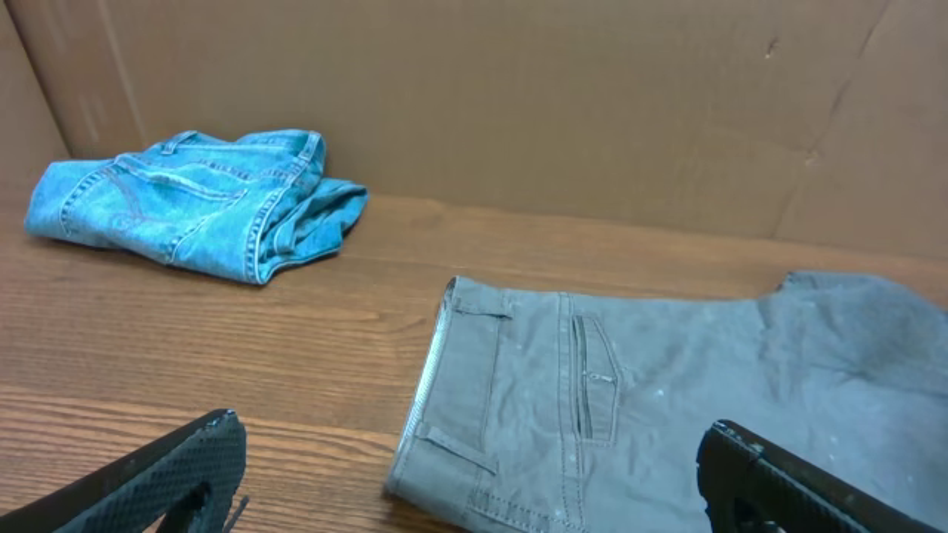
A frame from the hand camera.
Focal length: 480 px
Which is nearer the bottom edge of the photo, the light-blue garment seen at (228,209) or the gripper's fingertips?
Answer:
The gripper's fingertips.
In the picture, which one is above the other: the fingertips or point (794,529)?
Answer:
The fingertips.
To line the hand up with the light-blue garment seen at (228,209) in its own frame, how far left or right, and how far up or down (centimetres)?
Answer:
22.7 centimetres left, 7.3 centimetres down.
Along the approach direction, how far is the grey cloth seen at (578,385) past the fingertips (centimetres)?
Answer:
20.3 centimetres.
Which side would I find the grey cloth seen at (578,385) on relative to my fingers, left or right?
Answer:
Right.
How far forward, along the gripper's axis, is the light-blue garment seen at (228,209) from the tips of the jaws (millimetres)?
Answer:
347 millimetres.
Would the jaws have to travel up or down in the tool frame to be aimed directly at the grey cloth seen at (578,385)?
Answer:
Down.
